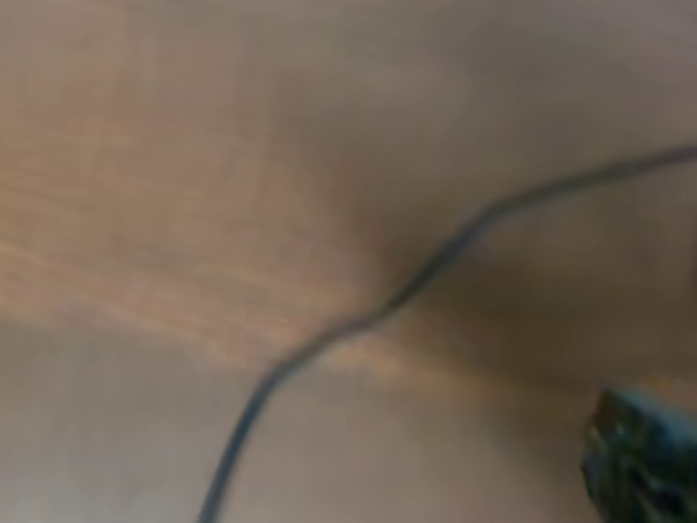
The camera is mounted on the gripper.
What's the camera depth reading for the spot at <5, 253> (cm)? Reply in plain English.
Estimated at 35.8cm.
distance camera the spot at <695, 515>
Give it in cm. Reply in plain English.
It's about 8.5cm away.
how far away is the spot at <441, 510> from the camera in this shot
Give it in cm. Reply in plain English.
It's roughly 33.8cm from the lens.
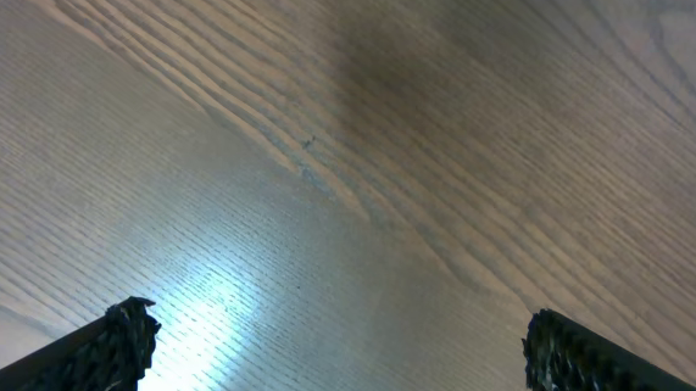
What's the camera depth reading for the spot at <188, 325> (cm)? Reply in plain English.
Estimated at 28.2cm.
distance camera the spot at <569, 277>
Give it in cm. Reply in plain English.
It's about 30.1cm away.
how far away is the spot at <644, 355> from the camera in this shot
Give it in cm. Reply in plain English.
It's roughly 30.8cm from the lens.
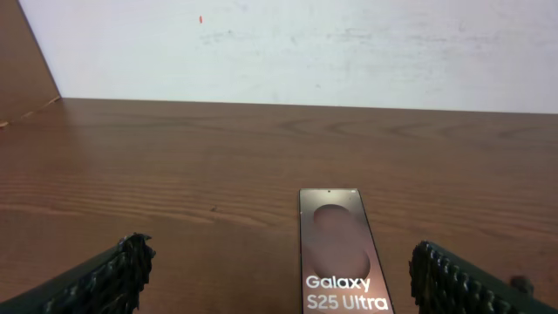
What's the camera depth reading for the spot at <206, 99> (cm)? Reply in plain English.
Estimated at 61.9cm.
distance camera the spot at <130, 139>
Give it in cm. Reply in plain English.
It's about 48.5cm away.
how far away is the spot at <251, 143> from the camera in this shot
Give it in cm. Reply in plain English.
It's roughly 47.4cm from the lens.
